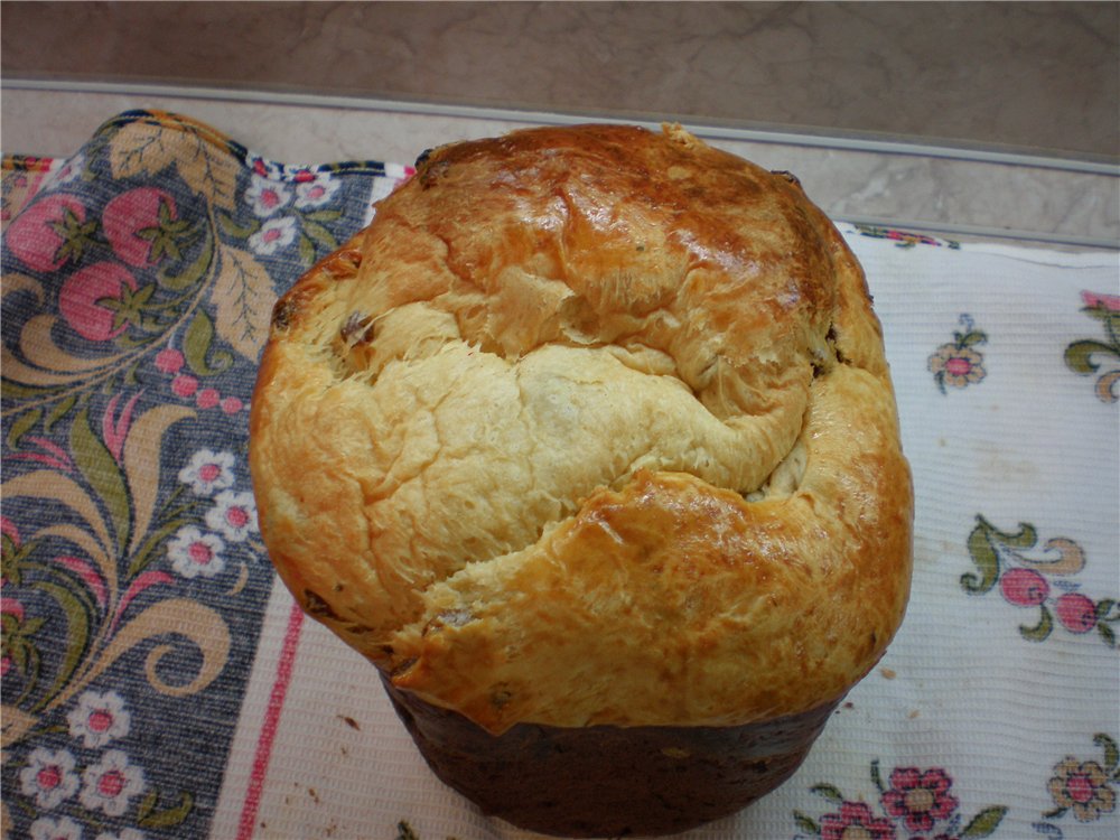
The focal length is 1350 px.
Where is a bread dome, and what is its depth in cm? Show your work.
Position in the image: (590, 439)
Endpoints: (272, 336), (908, 542)
Span in the image = sqrt((908 - 272)^2 + (542 - 336)^2) = 669 px
Actual span: about 17.5 cm
Distance from the camera = focal length * actual span / span in the image = 1350 * 17.5 / 669 = 35.3 cm
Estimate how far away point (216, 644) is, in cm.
46.7
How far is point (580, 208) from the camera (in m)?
0.37
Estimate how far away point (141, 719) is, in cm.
45.7
